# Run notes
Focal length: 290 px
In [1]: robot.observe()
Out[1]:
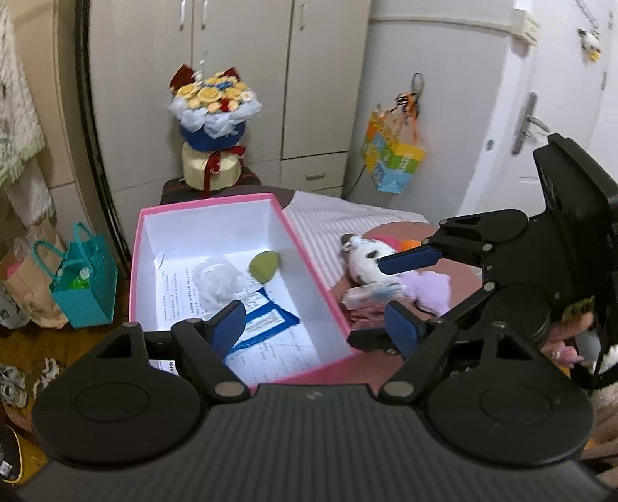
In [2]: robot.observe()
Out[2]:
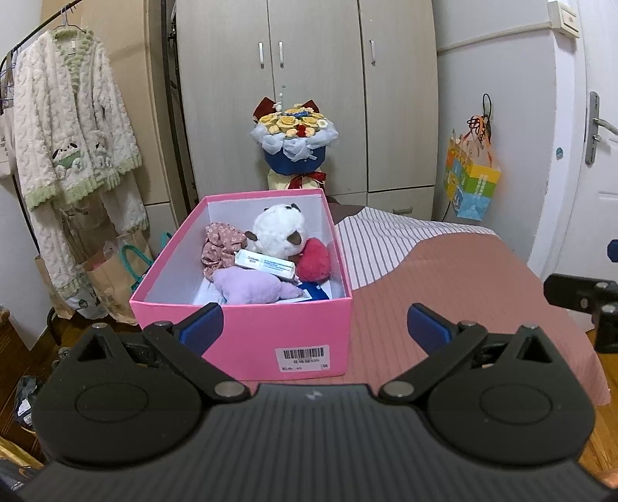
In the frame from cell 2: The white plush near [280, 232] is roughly 72 mm across.
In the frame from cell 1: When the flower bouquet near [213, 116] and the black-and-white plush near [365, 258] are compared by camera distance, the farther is the flower bouquet.
